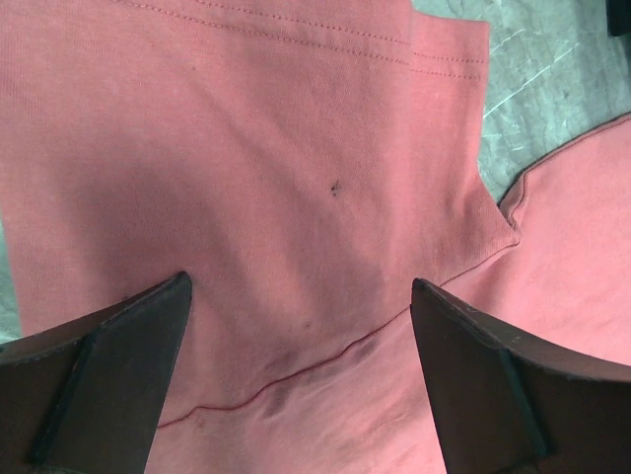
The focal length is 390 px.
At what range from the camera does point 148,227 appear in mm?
143

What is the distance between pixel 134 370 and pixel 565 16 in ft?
0.740

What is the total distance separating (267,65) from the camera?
0.140m

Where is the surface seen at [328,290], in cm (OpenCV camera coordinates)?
(0.7, 2.3, 17.6)

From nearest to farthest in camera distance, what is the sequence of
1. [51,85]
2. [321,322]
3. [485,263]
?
[51,85] < [321,322] < [485,263]

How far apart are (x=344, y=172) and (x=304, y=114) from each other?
29mm

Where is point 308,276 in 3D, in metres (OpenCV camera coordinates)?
(-0.003, 0.016, 0.170)

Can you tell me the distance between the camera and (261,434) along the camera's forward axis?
0.187m

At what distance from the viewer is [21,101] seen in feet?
0.391

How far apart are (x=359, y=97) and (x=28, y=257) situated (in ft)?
0.443

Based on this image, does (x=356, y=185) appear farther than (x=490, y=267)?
No

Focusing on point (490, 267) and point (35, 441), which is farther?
point (490, 267)

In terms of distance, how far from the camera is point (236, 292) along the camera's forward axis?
0.530 feet

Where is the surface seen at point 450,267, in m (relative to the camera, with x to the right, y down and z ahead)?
(0.069, 0.014, 0.195)

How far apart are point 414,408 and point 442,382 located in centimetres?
12.0

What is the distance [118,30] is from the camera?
0.122 m

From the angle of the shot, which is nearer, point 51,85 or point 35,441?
point 35,441

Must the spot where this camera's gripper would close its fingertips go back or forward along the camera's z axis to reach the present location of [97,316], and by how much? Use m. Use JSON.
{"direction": "back", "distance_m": 0.048}

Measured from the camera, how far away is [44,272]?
136 mm

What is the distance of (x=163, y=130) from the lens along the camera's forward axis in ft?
0.442

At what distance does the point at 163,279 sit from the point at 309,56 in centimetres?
10.2

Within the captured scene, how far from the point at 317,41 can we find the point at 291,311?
11.0 centimetres

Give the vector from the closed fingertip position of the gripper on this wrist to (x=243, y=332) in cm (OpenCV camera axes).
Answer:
(-2.5, 2.3, 1.9)

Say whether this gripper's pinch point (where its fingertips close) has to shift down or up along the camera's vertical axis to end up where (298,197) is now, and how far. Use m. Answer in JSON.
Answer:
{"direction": "up", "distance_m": 0.035}

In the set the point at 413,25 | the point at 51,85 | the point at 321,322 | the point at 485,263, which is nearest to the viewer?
the point at 51,85

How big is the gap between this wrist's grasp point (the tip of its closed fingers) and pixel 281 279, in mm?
19

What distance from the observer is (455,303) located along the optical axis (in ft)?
0.370
